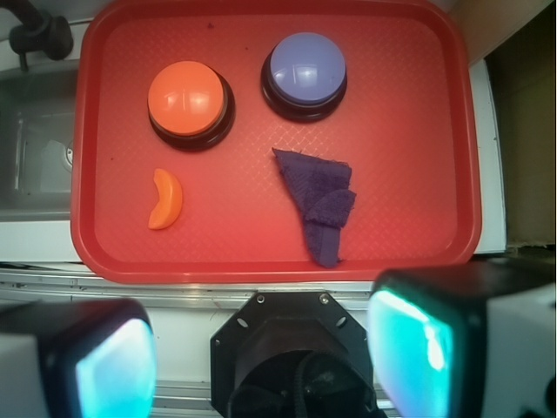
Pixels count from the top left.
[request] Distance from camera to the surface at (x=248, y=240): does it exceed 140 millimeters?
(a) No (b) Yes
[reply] (b) Yes
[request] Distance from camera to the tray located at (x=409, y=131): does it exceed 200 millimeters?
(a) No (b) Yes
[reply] (b) Yes
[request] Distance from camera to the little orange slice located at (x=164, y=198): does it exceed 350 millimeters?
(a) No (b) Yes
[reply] (a) No
